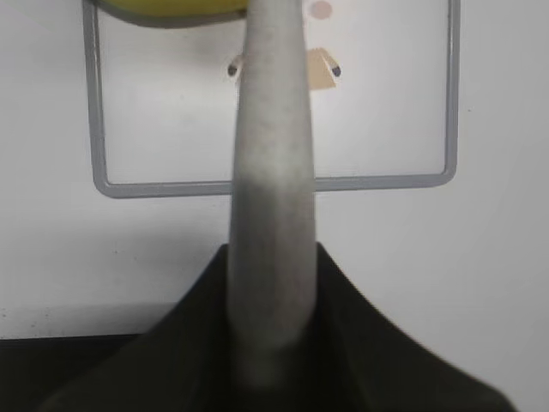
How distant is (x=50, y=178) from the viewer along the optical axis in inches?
9.95

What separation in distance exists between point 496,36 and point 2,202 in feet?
1.050

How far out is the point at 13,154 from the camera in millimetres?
249

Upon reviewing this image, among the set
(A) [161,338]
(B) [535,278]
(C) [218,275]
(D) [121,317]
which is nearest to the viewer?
(A) [161,338]

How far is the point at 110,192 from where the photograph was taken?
254 mm

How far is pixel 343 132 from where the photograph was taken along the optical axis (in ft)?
0.867

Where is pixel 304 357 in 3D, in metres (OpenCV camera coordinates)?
(0.005, 0.031, 0.079)

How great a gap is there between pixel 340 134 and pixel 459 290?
13.4 cm

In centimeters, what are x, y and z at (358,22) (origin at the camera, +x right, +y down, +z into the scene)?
(5.0, -10.2, 25.8)

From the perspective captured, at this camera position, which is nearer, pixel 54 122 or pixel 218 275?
pixel 218 275

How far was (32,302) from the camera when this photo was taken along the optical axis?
0.259 m

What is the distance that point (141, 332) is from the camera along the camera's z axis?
0.880 ft

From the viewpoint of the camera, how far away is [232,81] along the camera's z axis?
254mm

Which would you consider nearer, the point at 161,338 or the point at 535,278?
the point at 161,338

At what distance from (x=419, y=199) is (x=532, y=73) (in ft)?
0.356

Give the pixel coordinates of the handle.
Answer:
(272, 154)

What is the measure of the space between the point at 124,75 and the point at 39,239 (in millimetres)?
111

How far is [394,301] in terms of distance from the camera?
0.283m
